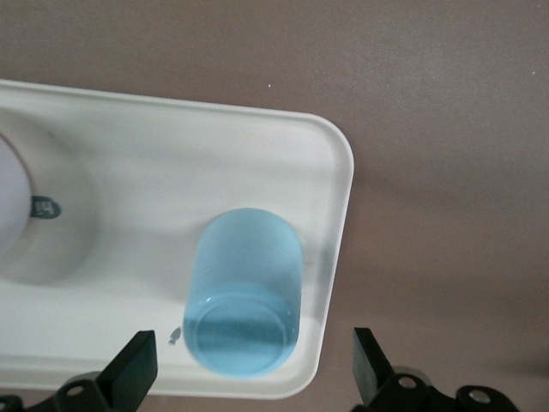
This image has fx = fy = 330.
**Question:** Toward which side of the picture must the tray located at [138, 171] be pushed to come into line with the gripper?
1: right
2: left
**Answer:** 1: right

**Question:** What horizontal direction, left or right, takes the tray located at [138, 171] to the pale blue cup in this picture?
1: right
2: left
**Answer:** 1: right

**Question:** Image question: is the pale blue cup up or down from the tray located at [138, 171]?
1: down
2: up
**Answer:** 1: down

**Question:** Does pushing the gripper 3 centimeters ahead make its fingertips overshoot the tray located at [138, 171]?
1: No
2: Yes
**Answer:** 1: No

